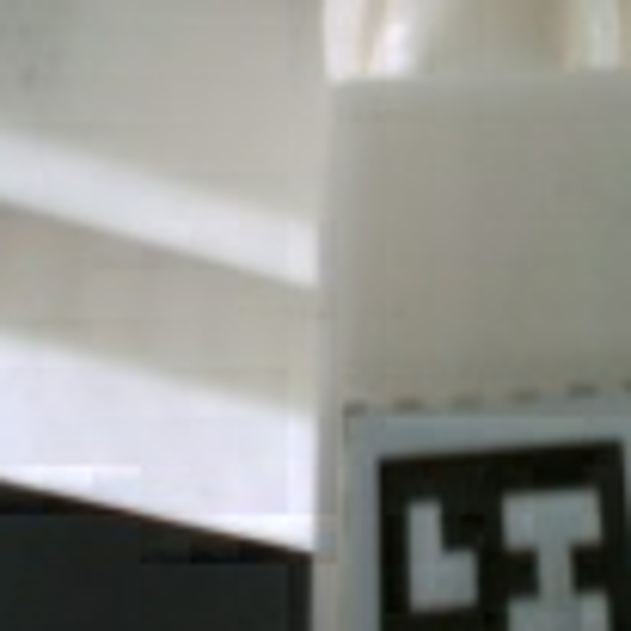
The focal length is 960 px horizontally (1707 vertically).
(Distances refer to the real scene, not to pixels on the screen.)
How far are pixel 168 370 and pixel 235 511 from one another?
0.060ft

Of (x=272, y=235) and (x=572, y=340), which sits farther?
(x=272, y=235)

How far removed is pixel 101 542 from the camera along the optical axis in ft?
0.686

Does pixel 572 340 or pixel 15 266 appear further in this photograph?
pixel 15 266

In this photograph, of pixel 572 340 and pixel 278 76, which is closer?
pixel 572 340

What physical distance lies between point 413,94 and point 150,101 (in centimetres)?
5.6

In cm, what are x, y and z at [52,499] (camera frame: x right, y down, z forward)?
(-5.2, 2.1, 20.3)

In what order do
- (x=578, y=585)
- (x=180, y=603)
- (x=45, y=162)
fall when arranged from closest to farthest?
(x=578, y=585) → (x=45, y=162) → (x=180, y=603)

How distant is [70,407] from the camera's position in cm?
14.0

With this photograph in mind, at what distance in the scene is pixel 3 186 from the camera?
0.428 feet

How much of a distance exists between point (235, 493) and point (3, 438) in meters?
0.032

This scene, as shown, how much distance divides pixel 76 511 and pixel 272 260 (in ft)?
0.299

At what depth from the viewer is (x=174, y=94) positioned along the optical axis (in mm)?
129

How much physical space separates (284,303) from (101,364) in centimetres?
2.5

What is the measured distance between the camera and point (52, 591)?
0.219 metres

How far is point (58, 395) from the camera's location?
13.9cm

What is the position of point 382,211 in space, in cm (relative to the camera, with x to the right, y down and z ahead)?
(0.5, -0.5, 7.8)

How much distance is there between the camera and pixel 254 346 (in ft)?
0.445

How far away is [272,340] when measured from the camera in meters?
0.136

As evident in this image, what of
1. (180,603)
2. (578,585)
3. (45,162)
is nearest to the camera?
(578,585)

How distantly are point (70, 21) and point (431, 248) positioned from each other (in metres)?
0.070

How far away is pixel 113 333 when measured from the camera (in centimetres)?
13.5

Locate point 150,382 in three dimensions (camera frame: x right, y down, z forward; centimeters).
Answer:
(-2.2, 0.5, 13.6)
